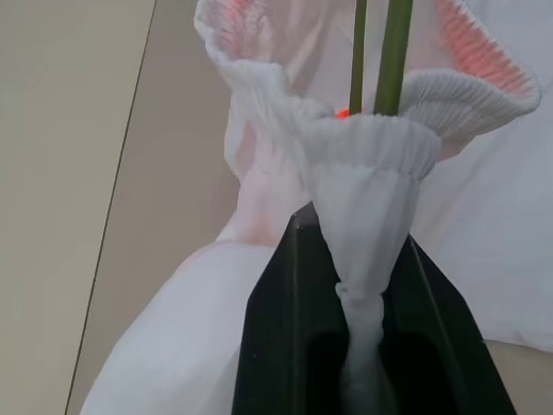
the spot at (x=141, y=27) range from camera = 38.2cm
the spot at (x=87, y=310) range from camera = 27.4cm
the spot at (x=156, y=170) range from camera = 30.4cm
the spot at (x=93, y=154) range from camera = 33.5cm
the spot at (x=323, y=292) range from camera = 6.1cm
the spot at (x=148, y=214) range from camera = 29.2cm
